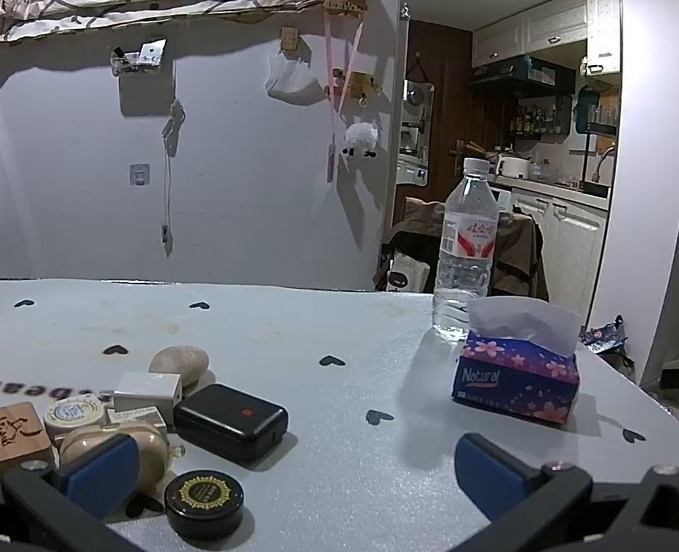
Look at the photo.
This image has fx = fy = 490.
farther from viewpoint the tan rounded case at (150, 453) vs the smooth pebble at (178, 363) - the smooth pebble
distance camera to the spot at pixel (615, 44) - 168 cm
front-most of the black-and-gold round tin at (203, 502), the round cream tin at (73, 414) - the black-and-gold round tin
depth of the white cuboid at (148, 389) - 36 cm
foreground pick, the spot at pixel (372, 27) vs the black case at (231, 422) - the black case at (231, 422)
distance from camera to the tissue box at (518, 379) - 41 cm
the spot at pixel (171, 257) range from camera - 126 cm
